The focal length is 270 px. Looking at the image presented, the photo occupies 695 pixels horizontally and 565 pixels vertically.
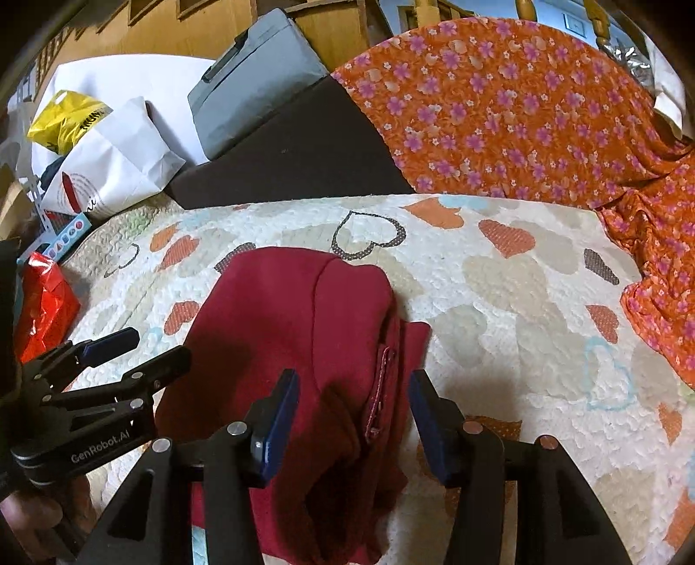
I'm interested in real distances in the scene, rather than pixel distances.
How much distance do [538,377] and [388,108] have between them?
1.485ft

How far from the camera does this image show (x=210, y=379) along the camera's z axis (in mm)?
159

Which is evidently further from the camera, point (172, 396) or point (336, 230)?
point (336, 230)

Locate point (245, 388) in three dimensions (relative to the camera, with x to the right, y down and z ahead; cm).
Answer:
(-6.9, 5.3, 16.1)

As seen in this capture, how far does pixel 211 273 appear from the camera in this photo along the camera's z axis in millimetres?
370

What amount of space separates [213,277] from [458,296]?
33.6 centimetres

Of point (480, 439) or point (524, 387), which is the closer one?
point (480, 439)

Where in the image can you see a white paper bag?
[117, 160]

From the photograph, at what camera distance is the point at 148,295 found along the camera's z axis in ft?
1.166

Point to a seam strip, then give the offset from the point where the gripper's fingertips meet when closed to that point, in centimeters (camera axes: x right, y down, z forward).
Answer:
(380, 391), offset (1.8, 1.5, 3.0)

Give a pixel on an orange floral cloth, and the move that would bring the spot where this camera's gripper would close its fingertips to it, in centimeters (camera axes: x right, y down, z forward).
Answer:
(521, 113), offset (29.3, -36.8, 16.5)

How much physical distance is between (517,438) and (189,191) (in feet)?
2.654

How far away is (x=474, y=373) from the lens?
21.5 cm

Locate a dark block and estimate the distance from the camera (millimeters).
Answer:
[295,157], 465 millimeters

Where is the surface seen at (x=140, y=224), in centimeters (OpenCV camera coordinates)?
(-58.5, -23.3, 54.9)

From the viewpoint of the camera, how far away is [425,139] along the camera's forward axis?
390 millimetres

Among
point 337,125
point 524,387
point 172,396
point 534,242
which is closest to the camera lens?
point 172,396

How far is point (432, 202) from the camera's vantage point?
425 millimetres

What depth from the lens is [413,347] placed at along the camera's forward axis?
0.206 meters

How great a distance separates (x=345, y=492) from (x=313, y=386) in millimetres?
69

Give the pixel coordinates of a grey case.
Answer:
(252, 82)

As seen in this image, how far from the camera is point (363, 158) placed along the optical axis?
1.449 feet
